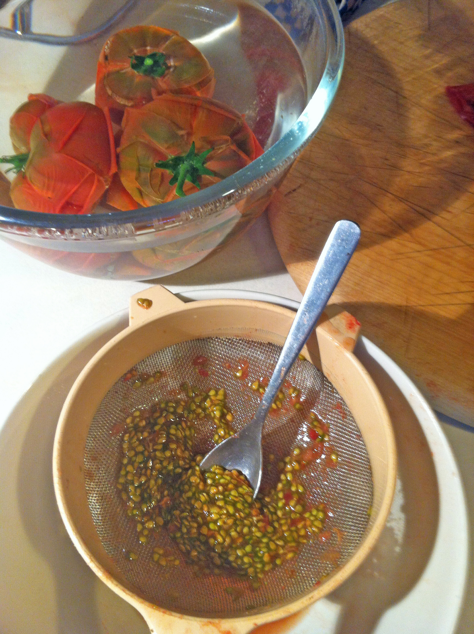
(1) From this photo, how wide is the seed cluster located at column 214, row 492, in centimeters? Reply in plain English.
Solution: My estimate is 9.9 cm.
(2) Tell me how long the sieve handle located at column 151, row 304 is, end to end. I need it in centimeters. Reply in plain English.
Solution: It's 2.3 cm long.
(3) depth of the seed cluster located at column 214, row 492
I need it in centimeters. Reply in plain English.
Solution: It's roughly 27.5 cm from the lens.
